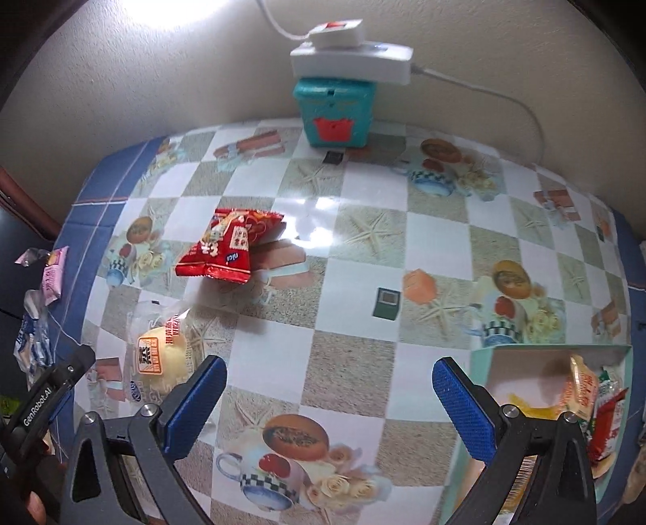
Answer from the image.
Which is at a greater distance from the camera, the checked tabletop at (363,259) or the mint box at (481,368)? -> The checked tabletop
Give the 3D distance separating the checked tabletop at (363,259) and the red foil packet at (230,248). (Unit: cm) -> 11 cm
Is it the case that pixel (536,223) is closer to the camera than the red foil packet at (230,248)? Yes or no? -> No
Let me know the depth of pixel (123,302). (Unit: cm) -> 21 cm
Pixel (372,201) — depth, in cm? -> 23 cm
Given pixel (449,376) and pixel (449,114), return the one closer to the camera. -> Pixel (449,376)
